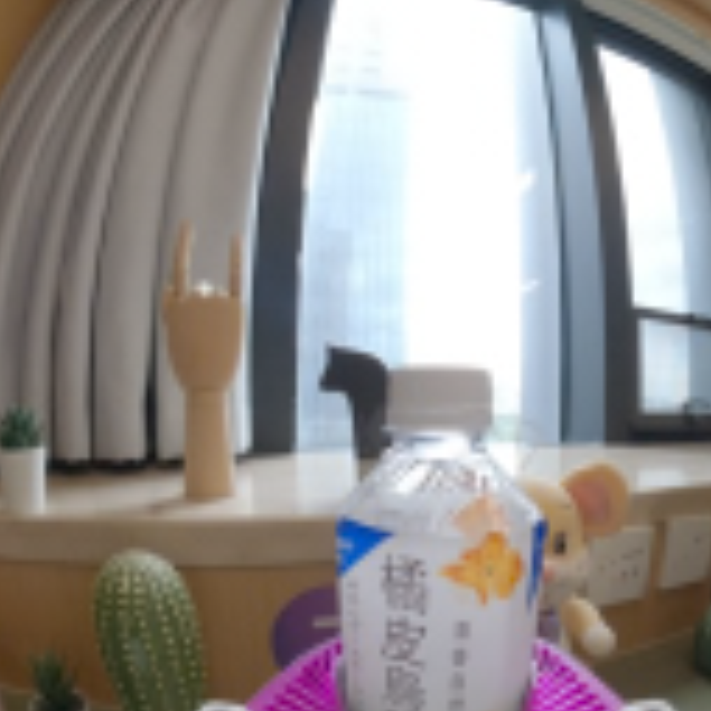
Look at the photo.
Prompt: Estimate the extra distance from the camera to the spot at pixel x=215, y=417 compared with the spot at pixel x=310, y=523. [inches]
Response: 3.5 inches.

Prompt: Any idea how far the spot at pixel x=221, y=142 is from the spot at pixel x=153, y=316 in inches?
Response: 12.6 inches.

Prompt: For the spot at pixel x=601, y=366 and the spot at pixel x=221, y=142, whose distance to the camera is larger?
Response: The spot at pixel x=601, y=366.

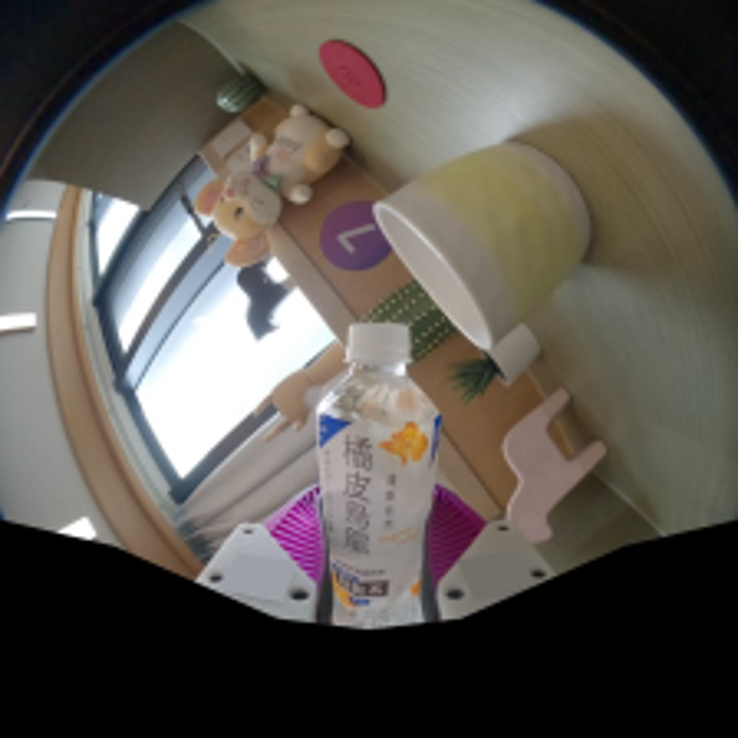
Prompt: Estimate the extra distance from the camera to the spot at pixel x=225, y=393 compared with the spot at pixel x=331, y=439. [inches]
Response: 42.5 inches.

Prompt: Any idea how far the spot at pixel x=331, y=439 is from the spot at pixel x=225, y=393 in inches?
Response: 49.4 inches.

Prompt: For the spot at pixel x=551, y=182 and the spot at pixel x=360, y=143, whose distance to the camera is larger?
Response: The spot at pixel x=360, y=143.

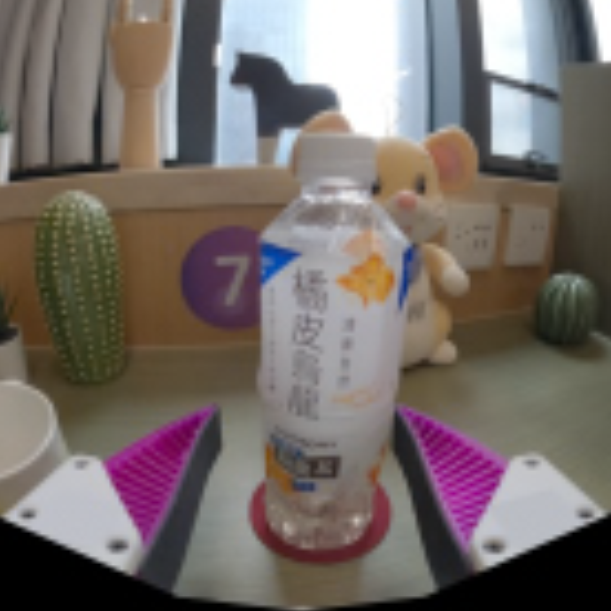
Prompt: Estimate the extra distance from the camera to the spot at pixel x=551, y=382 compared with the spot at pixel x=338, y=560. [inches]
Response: 6.4 inches.

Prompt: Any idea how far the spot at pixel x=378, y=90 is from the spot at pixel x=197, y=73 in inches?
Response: 21.6 inches.

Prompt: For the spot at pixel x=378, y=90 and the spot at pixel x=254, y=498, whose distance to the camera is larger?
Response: The spot at pixel x=378, y=90.

